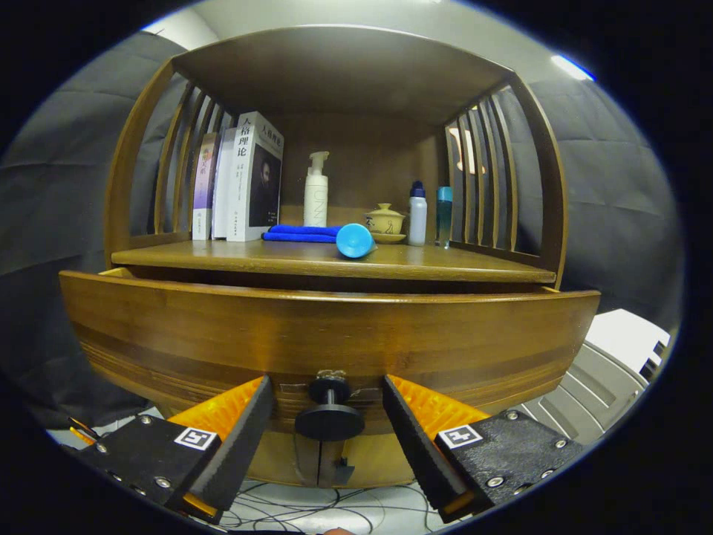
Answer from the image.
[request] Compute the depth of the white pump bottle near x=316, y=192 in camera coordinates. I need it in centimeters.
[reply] 41.6
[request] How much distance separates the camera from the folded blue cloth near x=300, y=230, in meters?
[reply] 0.386
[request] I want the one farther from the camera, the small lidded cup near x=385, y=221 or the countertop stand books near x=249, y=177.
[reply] small lidded cup
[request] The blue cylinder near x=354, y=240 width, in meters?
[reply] 0.031
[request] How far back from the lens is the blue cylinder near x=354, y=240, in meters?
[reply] 0.202
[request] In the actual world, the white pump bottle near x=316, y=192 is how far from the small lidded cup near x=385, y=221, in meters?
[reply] 0.137
